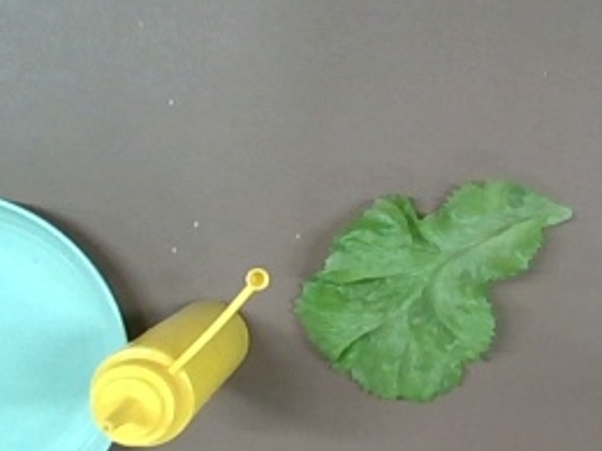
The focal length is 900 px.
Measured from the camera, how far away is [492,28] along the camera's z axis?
0.526 meters

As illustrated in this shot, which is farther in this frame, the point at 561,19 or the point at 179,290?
the point at 179,290

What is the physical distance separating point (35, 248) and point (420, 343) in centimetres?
23.2

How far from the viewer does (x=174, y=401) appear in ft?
1.351

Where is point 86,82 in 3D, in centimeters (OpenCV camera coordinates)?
(-12.1, -8.2, 55.9)

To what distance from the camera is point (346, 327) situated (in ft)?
1.769

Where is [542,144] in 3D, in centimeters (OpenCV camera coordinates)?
(14.5, -4.9, 52.7)

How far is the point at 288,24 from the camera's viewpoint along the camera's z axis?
21.32 inches

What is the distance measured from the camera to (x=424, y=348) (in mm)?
537

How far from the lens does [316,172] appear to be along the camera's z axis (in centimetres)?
54.6

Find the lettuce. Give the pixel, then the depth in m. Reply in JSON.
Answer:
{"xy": [417, 292], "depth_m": 0.533}

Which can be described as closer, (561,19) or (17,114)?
(561,19)

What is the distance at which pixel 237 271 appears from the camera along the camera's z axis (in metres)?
0.556

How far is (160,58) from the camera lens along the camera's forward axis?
552 millimetres

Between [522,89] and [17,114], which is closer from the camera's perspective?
[522,89]

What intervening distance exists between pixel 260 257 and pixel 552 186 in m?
0.181

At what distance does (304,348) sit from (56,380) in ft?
0.490
